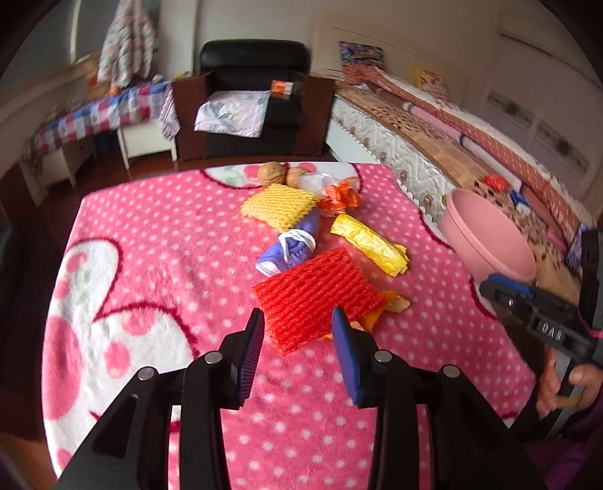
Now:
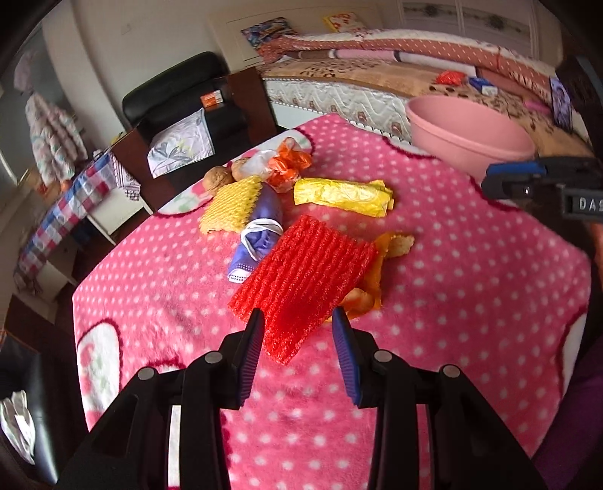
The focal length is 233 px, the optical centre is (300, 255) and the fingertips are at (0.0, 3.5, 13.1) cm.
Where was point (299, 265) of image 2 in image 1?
[324, 285]
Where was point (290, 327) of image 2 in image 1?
[301, 328]
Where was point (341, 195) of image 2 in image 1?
[370, 244]
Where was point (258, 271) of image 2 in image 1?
[290, 273]
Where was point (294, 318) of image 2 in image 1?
[307, 323]
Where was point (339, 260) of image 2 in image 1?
[355, 295]
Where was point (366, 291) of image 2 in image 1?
[363, 327]
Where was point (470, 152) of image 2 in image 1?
[480, 256]
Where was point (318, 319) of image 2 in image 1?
[325, 332]
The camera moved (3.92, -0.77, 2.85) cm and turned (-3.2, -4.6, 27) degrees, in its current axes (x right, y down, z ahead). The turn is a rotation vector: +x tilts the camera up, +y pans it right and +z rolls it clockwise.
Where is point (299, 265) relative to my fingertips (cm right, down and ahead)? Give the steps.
Match in image 1: (324, 285)
Lens distortion: small
With the camera's turn undone = (324, 285) rotated by (3.2, 4.6, -27) degrees = (350, 254)
Shift in x = 350 - 299 = 51 px
Pixels from centre = 350 - 300 = 50 px
Depth = (focal length · move right - pixels from centre · move ahead) / shift = (233 · 3.92 - 50 · 2.85) / 51 = (913.36 - 142.5) / 51 = 770.86 / 51 = 15.1 cm
Right of the camera = (x - centre x) · depth / focal length = (299 - 300) · 15.1 / 233 = -0.1 cm
Down from the camera = (y - centre y) · depth / focal length = (265 - 255) · 15.1 / 233 = 0.6 cm
From the fingertips = (right, down, depth) - fingertips = (-0.1, 0.6, 15.1) - (0.0, 3.5, 13.1) = (-0.1, -2.9, 2.0) cm
Between the fingers? no
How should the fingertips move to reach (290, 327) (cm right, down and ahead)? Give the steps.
Match in image 1: (301, 328)
Lens distortion: small
With the camera's turn undone = (301, 328) rotated by (3.2, 4.6, -27) degrees = (349, 302)
Shift in x = 349 - 290 = 59 px
Pixels from centre = 349 - 300 = 49 px
Depth = (focal length · move right - pixels from centre · move ahead) / shift = (233 · 3.92 - 49 · 2.85) / 59 = (913.36 - 139.65) / 59 = 773.71 / 59 = 13.1 cm
Right of the camera ≈ -0.6 cm
Down from the camera ≈ 4.2 cm
From the fingertips = (right, down, depth) - fingertips = (-0.6, 4.2, 13.1) - (0.0, 3.5, 13.1) = (-0.6, 0.7, 0.0) cm
Between the fingers? yes
